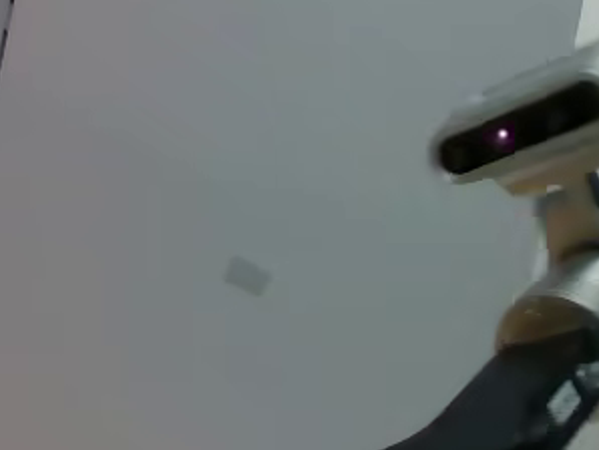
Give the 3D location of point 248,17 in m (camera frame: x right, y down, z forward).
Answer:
(-0.037, -0.151, 0.899)

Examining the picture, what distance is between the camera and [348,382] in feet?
2.846

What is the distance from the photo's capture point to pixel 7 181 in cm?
89.6

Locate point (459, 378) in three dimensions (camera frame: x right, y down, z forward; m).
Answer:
(0.114, 0.110, 0.864)

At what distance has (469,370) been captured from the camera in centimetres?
86.5

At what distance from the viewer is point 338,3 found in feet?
2.939

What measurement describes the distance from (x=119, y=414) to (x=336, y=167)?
0.768ft

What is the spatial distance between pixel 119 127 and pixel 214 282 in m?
0.132

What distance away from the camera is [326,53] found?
89.2cm

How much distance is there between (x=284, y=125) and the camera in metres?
0.889

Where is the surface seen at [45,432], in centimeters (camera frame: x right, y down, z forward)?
(-17.9, 14.7, 87.6)

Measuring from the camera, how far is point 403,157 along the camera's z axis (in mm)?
882

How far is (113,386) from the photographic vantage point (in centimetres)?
87.6

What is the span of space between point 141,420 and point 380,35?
1.070ft

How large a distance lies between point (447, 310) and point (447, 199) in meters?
0.080

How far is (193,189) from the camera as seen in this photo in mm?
888

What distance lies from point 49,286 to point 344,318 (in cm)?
21.2

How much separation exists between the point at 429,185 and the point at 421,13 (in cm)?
12.7
